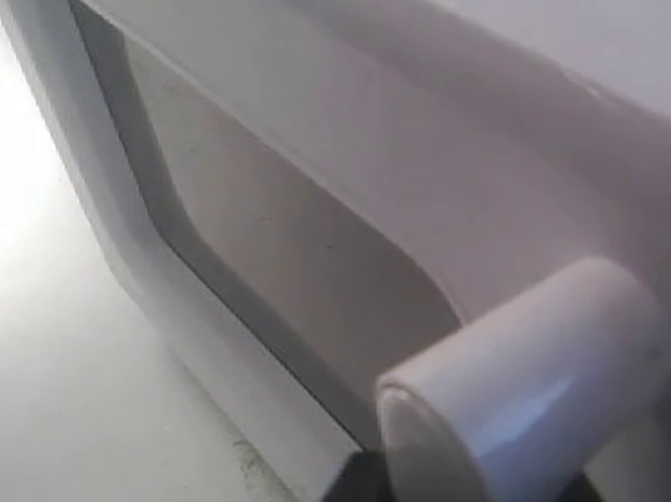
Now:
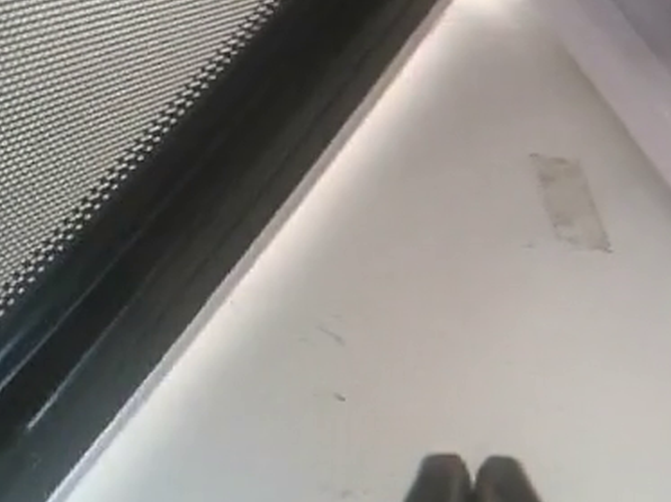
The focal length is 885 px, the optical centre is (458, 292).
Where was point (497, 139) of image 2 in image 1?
[200, 431]
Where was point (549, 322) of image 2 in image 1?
out of view
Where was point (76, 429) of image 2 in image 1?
out of view
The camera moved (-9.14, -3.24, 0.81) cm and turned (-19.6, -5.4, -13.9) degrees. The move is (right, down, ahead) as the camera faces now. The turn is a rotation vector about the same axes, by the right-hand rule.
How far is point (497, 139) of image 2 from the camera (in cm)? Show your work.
Match in image 1: (200, 431)
Lens distortion: small
Corrected for the turn = (200, 431) rotated by (19.6, 5.4, 13.9) degrees = (296, 72)
Disparity in x = 296 - 497 = -201 px
Pixels from centre = 296 - 458 = -162 px
Depth = (focal length × move right - pixels from centre × move ahead) / disparity = (885 × (-9.14) - (-162) × 0.81) / (-201) = (-8088.9 - (-131.22)) / (-201) = -7957.68 / (-201) = 39.6 cm
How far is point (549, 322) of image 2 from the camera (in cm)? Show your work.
Match in image 1: out of view, so can't triangulate
Estimated depth ≈ 35.5 cm
